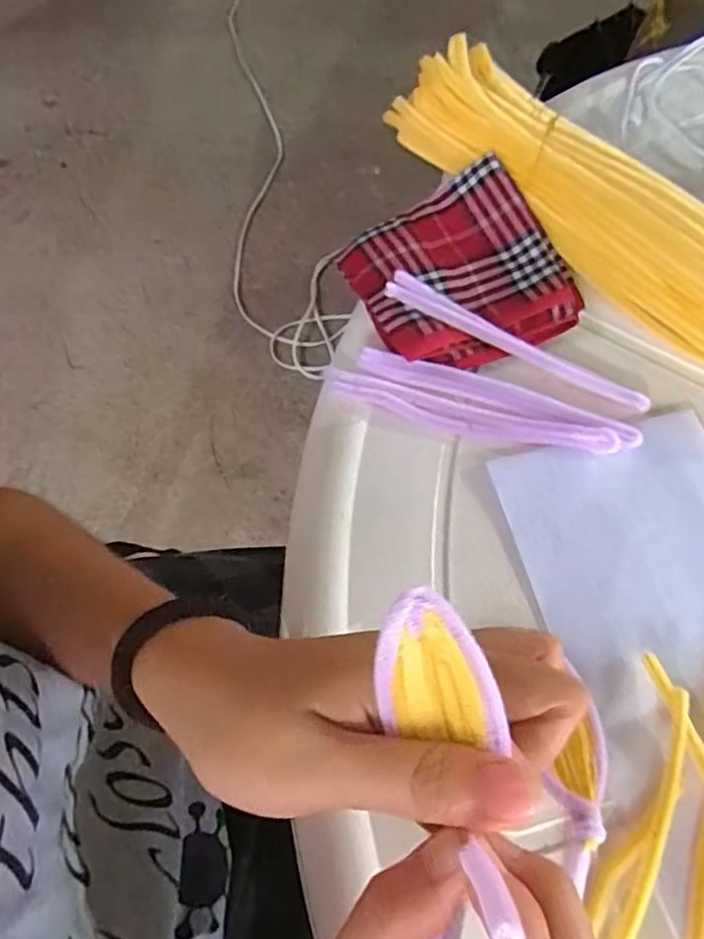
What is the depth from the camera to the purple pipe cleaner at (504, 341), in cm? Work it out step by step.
Opposite edges: (388, 281), (649, 410)
Real size parallel to the image plane ≈ 15.0 cm
Size in the image = √((649 - 388)² + (410 - 281)²) = 291 px
Focal length ≈ 640 px
Distance = focal length × real size / size in the image = 640 × 15.0 / 291 = 33.0 cm
